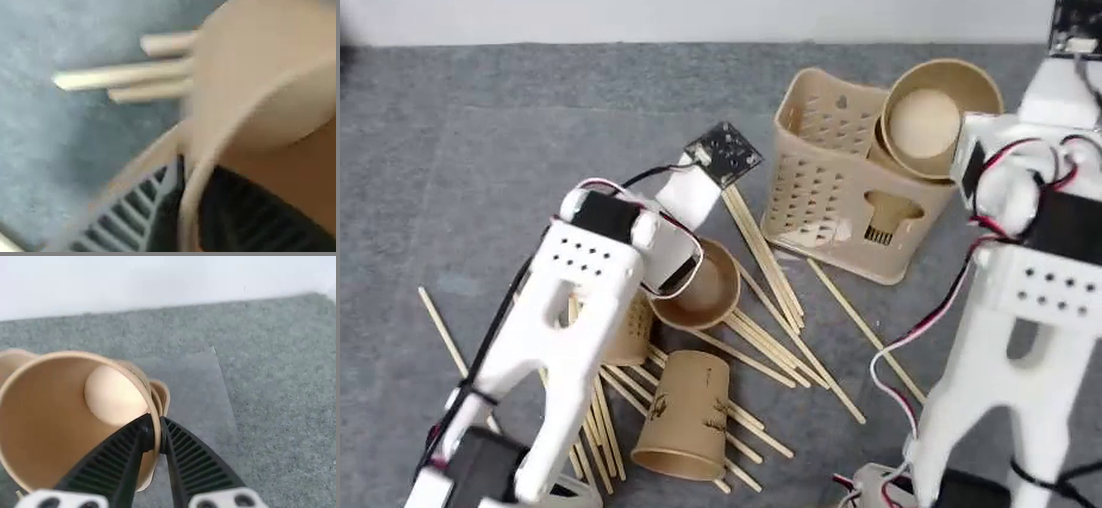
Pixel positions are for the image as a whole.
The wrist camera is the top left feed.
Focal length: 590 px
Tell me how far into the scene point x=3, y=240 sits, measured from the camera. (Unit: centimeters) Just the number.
24.3
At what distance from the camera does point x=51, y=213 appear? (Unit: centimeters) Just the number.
23.7
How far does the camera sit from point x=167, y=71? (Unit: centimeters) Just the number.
21.4
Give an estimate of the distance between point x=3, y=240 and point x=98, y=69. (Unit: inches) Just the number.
3.1
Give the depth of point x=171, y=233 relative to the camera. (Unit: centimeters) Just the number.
11.7
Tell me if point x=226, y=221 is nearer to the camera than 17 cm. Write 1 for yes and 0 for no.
1
